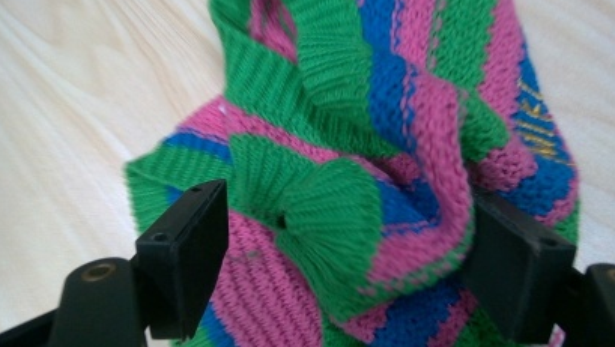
Which of these two is further from the camera: the spot at pixel (433, 32), the spot at pixel (50, 211)? the spot at pixel (50, 211)
i need the depth for the spot at pixel (128, 176) ~132 millimetres
Which is at less depth: the spot at pixel (298, 301) or the spot at pixel (484, 126)? the spot at pixel (484, 126)
How distant is the spot at pixel (298, 301) from the spot at pixel (50, 211)? ~122 millimetres
Camera-to-spot at pixel (349, 30) range? ~99 millimetres
How far is the spot at pixel (349, 30) located from the spot at pixel (462, 60)? ~37 millimetres
Tell me the distance from the viewpoint to the spot at pixel (462, 60). ~104 millimetres
